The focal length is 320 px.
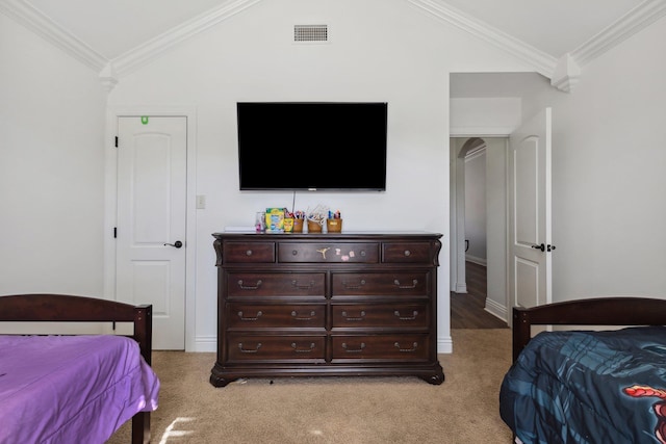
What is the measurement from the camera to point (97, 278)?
2.77 meters

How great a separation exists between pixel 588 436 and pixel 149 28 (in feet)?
12.2

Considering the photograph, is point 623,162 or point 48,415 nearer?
point 48,415

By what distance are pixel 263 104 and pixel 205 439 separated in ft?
7.63

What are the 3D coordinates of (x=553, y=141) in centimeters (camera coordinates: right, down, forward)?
(200, -73, 292)

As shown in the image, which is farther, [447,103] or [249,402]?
[447,103]

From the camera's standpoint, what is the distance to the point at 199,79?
2.87 m

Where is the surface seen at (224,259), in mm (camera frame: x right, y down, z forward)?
(-761, 262, 2252)

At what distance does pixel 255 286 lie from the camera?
7.41 ft

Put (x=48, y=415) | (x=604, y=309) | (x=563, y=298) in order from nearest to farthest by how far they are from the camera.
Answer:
(x=48, y=415)
(x=604, y=309)
(x=563, y=298)

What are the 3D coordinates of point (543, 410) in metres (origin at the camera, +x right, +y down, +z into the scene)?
(0.87, 0.78, 1.33)

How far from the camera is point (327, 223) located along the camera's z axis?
2664 millimetres

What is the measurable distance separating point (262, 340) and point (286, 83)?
2.15m

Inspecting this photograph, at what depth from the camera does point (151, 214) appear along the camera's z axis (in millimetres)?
2891

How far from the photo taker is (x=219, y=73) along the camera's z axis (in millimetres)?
2867

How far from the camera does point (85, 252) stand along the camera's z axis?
264 centimetres

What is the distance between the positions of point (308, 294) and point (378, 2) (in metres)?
2.61

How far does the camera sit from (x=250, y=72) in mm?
2863

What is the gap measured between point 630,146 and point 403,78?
171cm

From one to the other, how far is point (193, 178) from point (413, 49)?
2.28 metres

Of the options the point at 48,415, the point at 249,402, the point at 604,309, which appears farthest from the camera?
the point at 249,402

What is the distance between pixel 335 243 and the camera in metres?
2.28

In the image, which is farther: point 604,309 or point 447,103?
point 447,103
